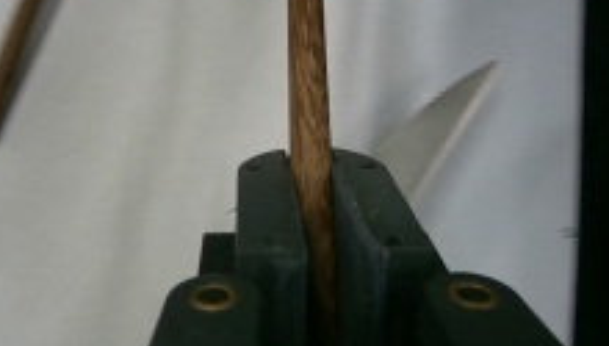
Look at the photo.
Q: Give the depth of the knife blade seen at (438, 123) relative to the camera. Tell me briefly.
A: 165 mm or so.
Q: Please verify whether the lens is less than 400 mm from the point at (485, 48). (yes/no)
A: Yes
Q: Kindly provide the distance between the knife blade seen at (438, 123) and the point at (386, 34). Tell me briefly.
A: Around 53 mm.
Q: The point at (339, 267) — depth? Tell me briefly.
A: Estimated at 89 mm.
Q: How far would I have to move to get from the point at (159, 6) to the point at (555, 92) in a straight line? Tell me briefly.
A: approx 135 mm
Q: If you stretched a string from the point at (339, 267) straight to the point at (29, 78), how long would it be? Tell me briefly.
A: About 150 mm.
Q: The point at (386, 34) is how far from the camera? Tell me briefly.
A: Depth: 205 mm.
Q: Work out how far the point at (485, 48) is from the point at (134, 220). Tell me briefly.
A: They're about 127 mm apart.
